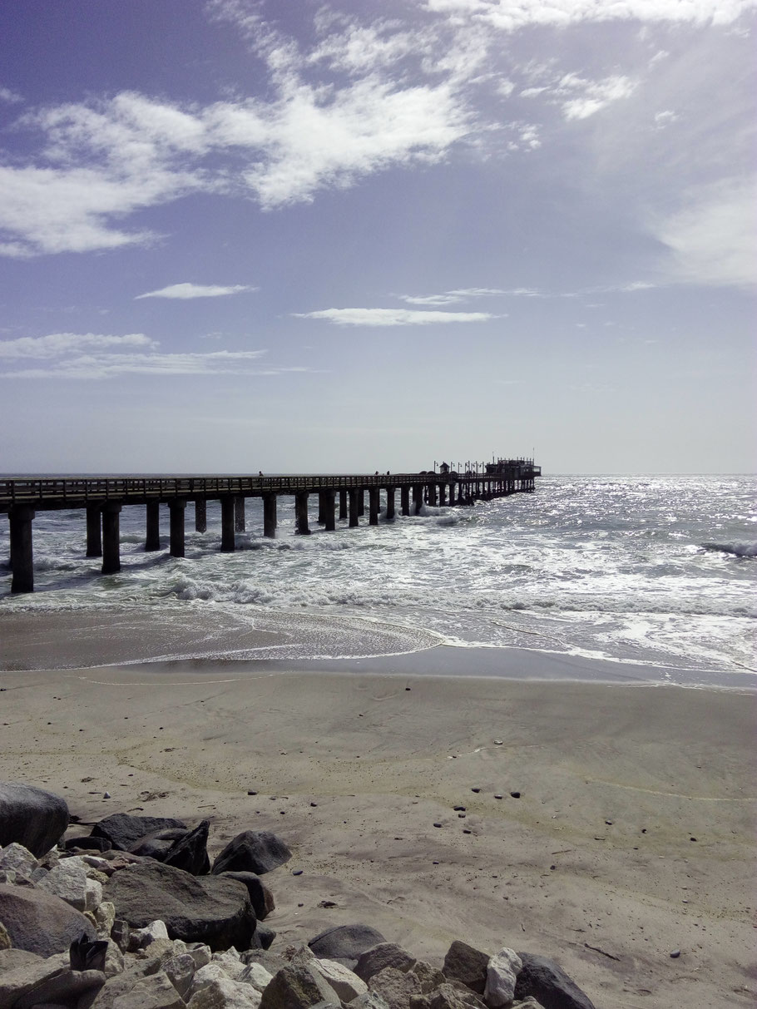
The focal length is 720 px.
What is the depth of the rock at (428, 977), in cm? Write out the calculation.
Endpoints: (418, 961), (432, 991)
True size: about 18.7 cm
Size in pixels = sqrt((432 - 418)^2 + (991 - 961)^2) = 33 px
Depth = focal length * true size / size in pixels = 720 * 18.7 / 33 = 408.0 cm
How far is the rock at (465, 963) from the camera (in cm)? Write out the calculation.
Endpoints: (445, 955), (486, 975)
True size: about 27.3 cm
Size in pixels = sqrt((486 - 445)^2 + (975 - 955)^2) = 46 px
Depth = focal length * true size / size in pixels = 720 * 27.3 / 46 = 427.3 cm
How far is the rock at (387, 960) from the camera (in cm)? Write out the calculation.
Endpoints: (353, 971), (413, 956)
True size: about 36.7 cm
Size in pixels = sqrt((413 - 353)^2 + (971 - 956)^2) = 62 px
Depth = focal length * true size / size in pixels = 720 * 36.7 / 62 = 426.2 cm
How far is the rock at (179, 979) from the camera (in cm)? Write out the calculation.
Endpoints: (165, 960), (190, 995)
True size: about 23.1 cm
Size in pixels = sqrt((190 - 165)^2 + (995 - 960)^2) = 43 px
Depth = focal length * true size / size in pixels = 720 * 23.1 / 43 = 386.8 cm
